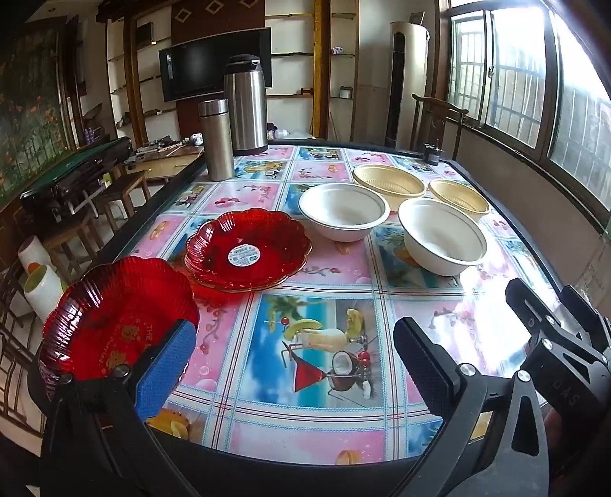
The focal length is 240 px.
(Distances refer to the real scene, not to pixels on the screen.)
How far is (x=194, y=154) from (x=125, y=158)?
780 mm

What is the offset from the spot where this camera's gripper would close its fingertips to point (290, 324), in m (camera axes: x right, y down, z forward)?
(-0.003, 0.040, 0.101)

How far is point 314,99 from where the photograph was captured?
2.019 metres

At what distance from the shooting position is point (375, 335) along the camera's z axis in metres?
0.218

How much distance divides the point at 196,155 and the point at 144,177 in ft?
2.666

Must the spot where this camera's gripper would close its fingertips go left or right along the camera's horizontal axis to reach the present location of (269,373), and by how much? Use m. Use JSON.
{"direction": "left", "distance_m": 0.021}

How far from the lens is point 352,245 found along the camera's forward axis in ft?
1.072

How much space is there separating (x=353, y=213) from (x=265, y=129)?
17.59 inches

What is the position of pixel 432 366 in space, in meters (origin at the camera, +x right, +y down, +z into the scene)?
(0.051, 0.042, 0.067)

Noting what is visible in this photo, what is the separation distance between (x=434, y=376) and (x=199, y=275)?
247 millimetres

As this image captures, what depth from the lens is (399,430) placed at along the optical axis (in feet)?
0.464

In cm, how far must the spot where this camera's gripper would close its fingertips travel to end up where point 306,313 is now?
11.6

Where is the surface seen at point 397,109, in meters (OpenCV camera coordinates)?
(0.937, -1.270, 1.695)

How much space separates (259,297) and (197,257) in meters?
0.097

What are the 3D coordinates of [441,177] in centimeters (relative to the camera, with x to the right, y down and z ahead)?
(42.5, -21.2, 55.9)

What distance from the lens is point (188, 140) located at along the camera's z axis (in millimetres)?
2312

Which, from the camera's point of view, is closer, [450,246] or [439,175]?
[450,246]

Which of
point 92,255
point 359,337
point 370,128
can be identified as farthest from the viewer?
point 370,128

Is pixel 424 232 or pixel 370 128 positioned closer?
pixel 424 232

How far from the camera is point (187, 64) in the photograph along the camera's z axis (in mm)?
1702

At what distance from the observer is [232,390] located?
17.6 centimetres

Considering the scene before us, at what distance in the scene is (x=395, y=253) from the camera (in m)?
0.314

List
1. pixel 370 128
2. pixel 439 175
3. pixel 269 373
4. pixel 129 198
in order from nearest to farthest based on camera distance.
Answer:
1. pixel 269 373
2. pixel 439 175
3. pixel 129 198
4. pixel 370 128

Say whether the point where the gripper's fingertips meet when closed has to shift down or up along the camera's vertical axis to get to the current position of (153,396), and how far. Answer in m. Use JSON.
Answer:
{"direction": "down", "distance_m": 0.018}

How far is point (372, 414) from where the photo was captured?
0.157 metres

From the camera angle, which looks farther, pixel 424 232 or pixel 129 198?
pixel 129 198

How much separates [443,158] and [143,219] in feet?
3.070
